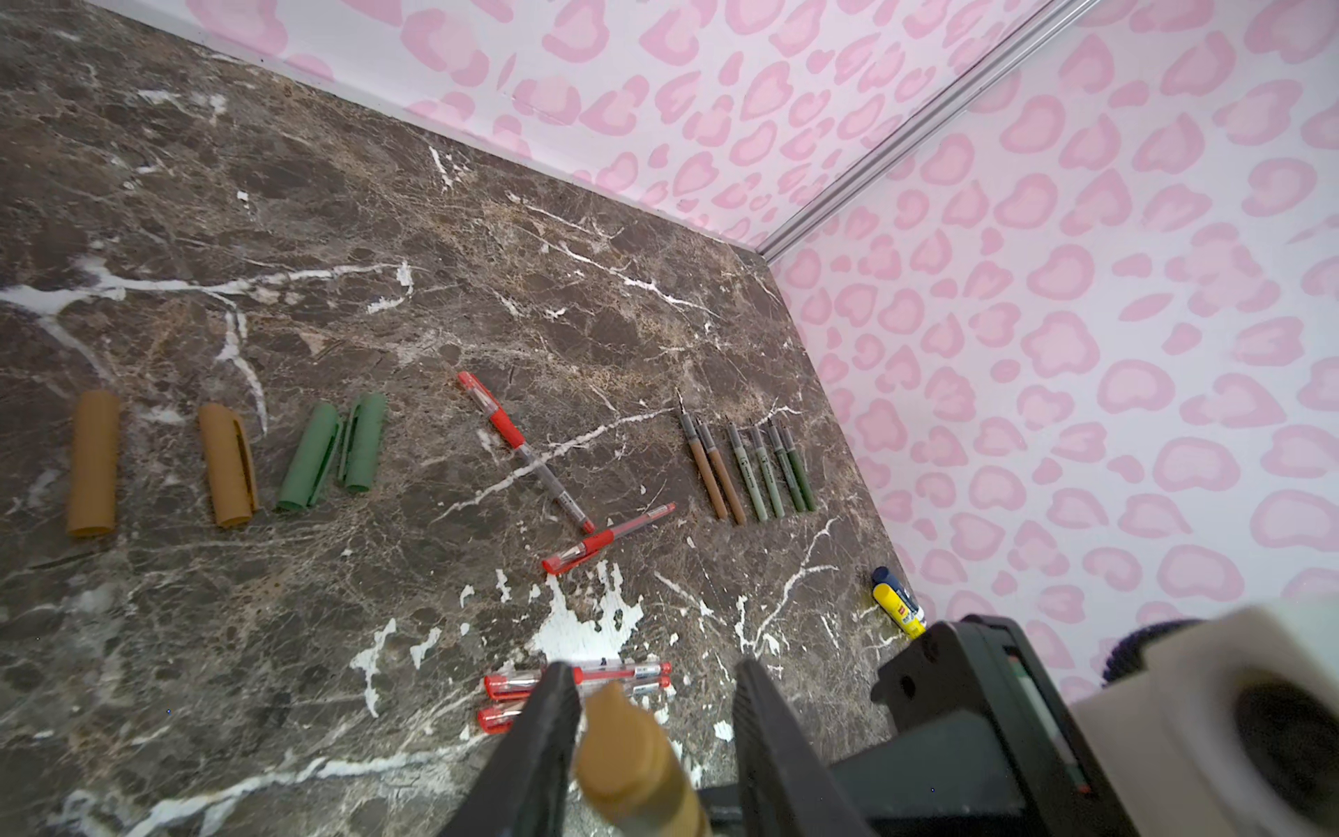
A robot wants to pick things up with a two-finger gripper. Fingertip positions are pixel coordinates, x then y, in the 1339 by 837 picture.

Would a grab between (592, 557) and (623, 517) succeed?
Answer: No

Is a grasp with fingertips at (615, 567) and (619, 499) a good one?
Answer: No

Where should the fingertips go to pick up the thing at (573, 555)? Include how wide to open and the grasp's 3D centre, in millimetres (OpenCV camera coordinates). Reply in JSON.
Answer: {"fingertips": [[600, 506], [617, 567]], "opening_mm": 48, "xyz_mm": [-37, 90, 382]}

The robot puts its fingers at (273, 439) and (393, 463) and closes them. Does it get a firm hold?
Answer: Yes

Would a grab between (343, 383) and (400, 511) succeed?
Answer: No

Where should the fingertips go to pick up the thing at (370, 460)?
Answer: [[273, 436], [394, 464]]

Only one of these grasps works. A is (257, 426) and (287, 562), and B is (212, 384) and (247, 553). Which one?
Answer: B

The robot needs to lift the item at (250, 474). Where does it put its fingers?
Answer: [[211, 395], [246, 541]]

